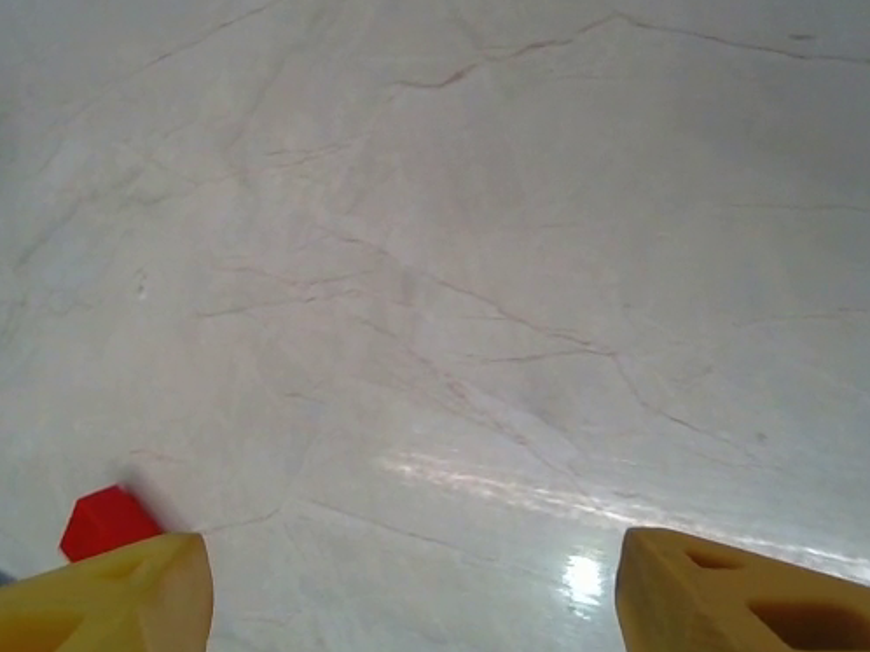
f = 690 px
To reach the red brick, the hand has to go left.
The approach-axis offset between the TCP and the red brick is 14.6 centimeters.
